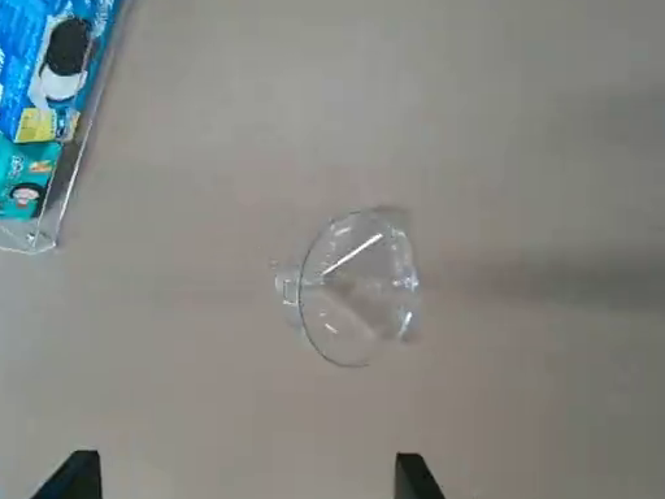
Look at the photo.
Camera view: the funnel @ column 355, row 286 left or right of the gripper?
right
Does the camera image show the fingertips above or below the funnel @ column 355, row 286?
below
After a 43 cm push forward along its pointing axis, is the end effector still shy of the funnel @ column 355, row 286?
no
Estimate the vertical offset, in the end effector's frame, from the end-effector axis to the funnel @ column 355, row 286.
up by 2.5 cm
